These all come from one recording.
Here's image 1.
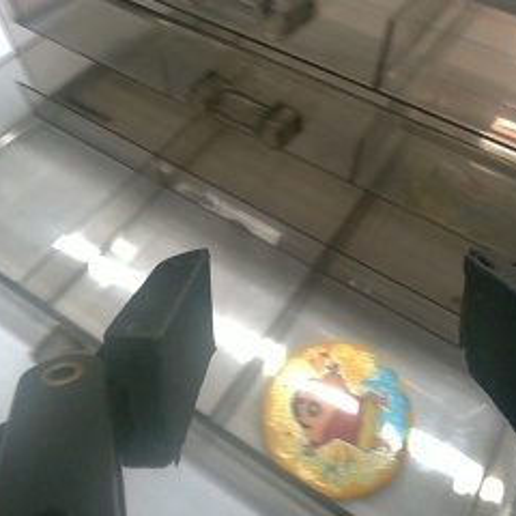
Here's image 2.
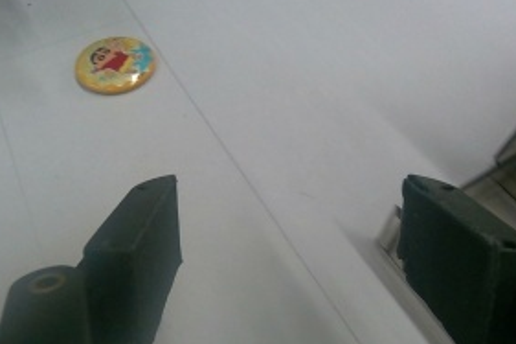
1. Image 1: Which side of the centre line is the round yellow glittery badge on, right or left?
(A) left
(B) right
(B) right
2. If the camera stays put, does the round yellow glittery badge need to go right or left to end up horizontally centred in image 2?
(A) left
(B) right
(B) right
